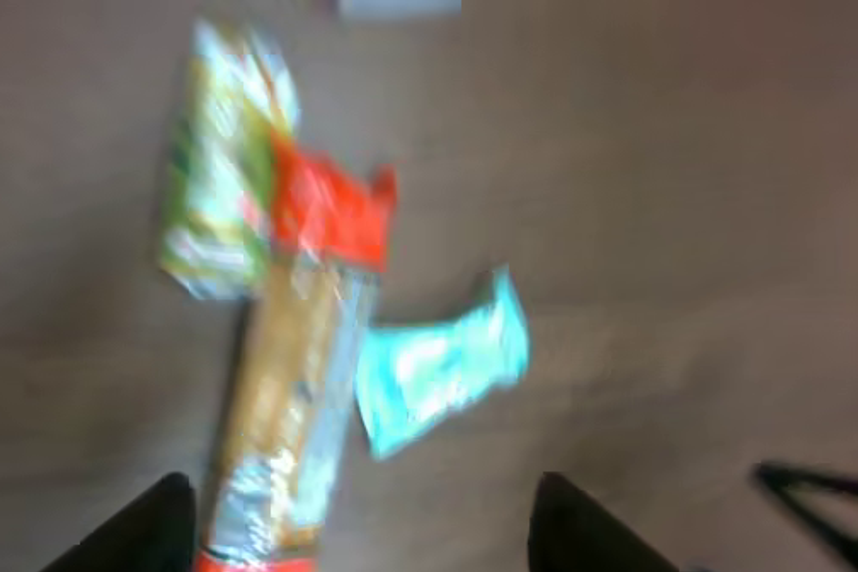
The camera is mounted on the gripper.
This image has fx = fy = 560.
Q: Is the green packet at column 244, row 104 less than 0.1 meters from where the fingers end?
A: No
